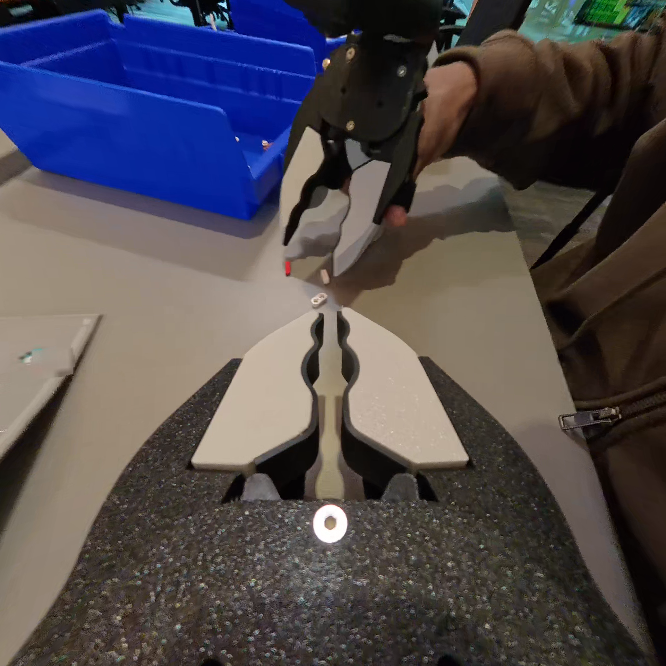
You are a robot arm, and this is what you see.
How far away does the point at (502, 331) sit from the point where this was shot?
Options: 14 cm | 8 cm | 24 cm | 41 cm
24 cm
In this picture, how far from the camera is the point at (549, 398)?
Options: 21 cm | 10 cm
21 cm
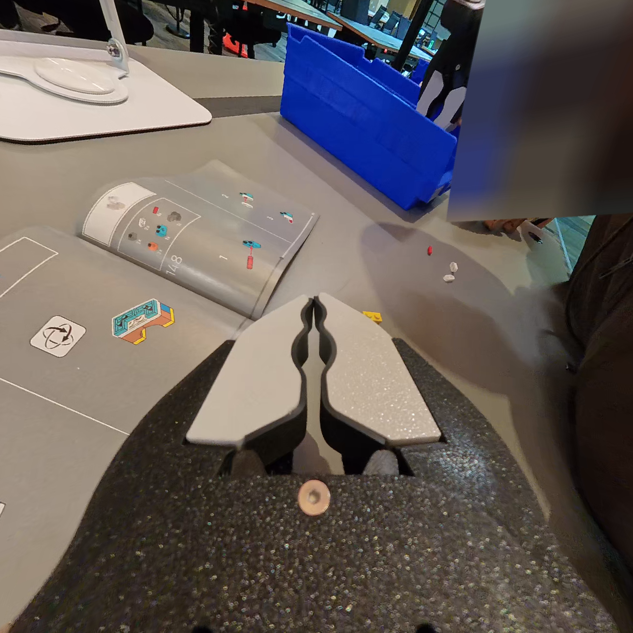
How far away does the point at (446, 381) sit from the point where this was shot?
Options: 8 cm | 74 cm | 17 cm | 35 cm
8 cm
In this picture, how far from the camera is the point at (372, 460)?
Options: 3 cm | 6 cm | 1 cm
6 cm
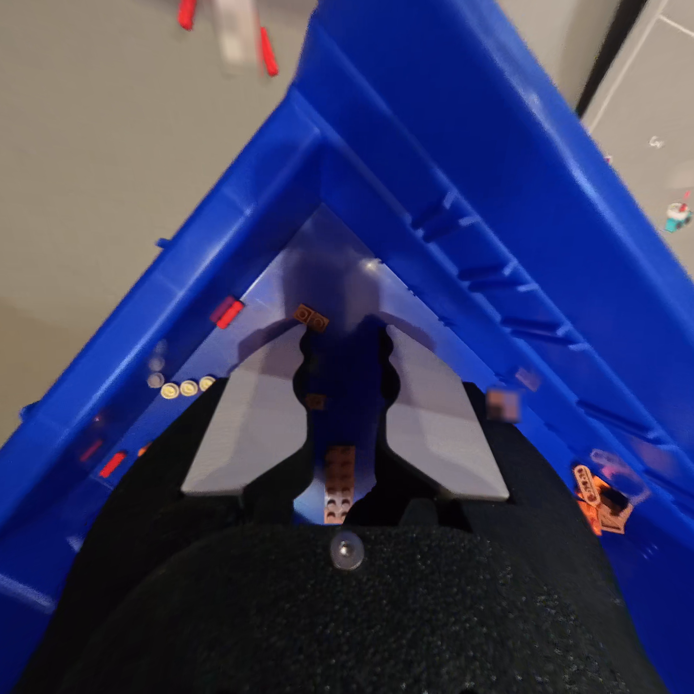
How far away does the point at (458, 149) sit from the point where this was shot?
Options: 6 cm | 12 cm
6 cm
In this picture, how far from the camera is the point at (673, 144)?
Options: 7 cm | 53 cm | 27 cm | 14 cm
14 cm
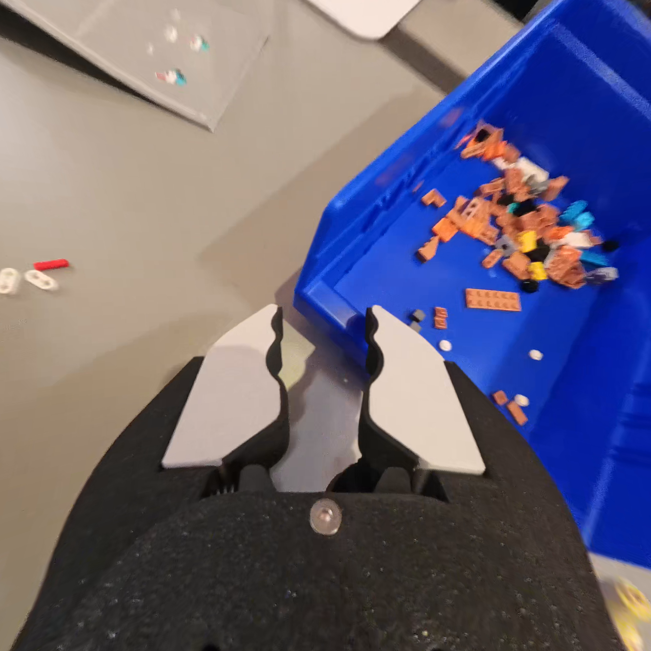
How far away does the point at (396, 363) sit from the point where this was shot?
Options: 9 cm | 19 cm | 2 cm | 4 cm
9 cm
In this picture, how far from the camera is the point at (287, 173)?
Options: 11 cm | 22 cm
22 cm
